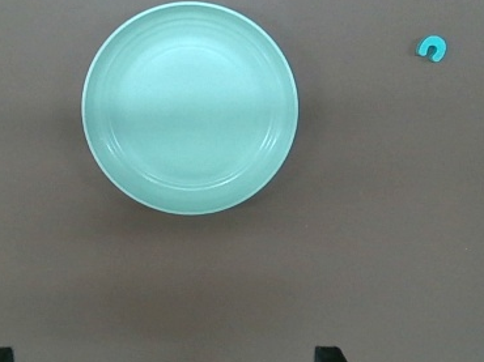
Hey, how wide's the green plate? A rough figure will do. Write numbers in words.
twenty centimetres

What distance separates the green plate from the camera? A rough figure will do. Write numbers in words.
forty-eight centimetres

